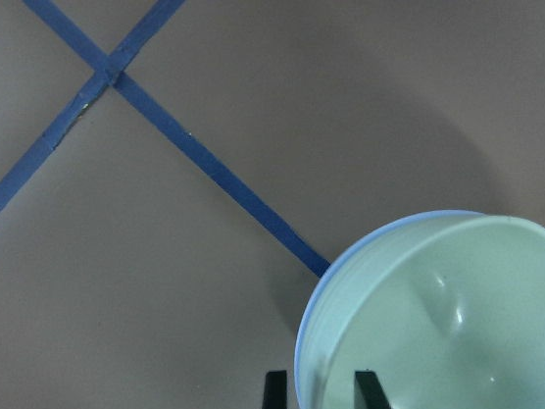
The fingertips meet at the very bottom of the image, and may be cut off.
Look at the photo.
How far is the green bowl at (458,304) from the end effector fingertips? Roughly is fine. 11 centimetres.
